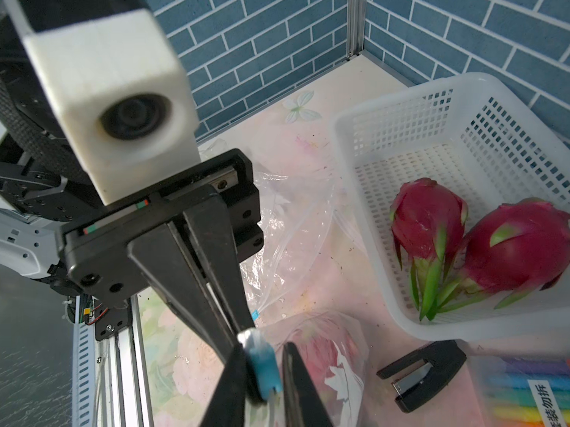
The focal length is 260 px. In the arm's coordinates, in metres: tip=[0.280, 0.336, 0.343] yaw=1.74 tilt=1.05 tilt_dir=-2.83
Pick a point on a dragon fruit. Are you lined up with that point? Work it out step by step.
Dragon fruit: pixel (429, 212)
Where the gripper would land, going straight down: (312, 377)
Gap right in the image ≈ 0.176 m
Gap up in the image ≈ 0.171 m
Image right, in the arm's axes = (cos(yaw), sin(yaw)) = (cos(1.74), sin(1.74)) = (-0.168, 0.986)
Image up, in the arm's axes = (-sin(yaw), cos(yaw)) = (-0.986, -0.168)
Move = gap right * image right + gap up * image up = 0.176 * (-0.168, 0.986) + 0.171 * (-0.986, -0.168) = (-0.198, 0.145) m
Target = tip + move = (0.280, 0.336) + (-0.198, 0.145) = (0.082, 0.481) m
Length of the move = sqrt((-0.198)^2 + 0.145^2) = 0.245 m
Lined up (within 0.02 m)? 0.245 >= 0.02, so no
